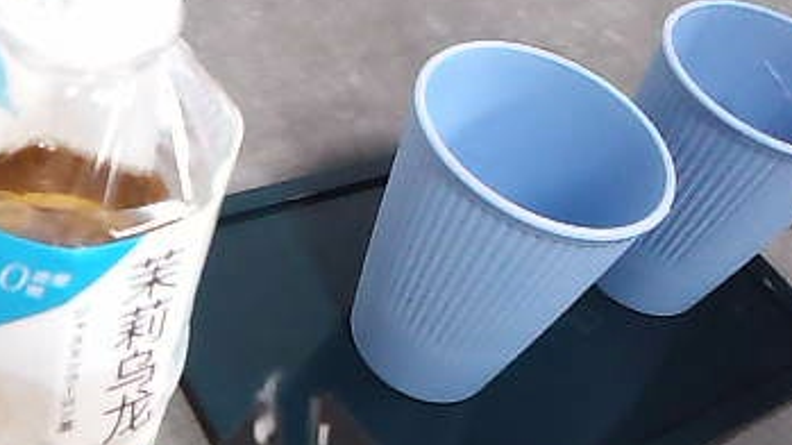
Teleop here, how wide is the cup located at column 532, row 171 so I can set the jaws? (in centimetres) 7.3 centimetres
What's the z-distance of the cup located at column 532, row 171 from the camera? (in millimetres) 359 millimetres
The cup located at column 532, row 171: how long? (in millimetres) 120 millimetres
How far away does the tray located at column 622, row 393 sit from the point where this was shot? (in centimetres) 39.4 centimetres
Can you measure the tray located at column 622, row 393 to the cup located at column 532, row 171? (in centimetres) 10.1 centimetres
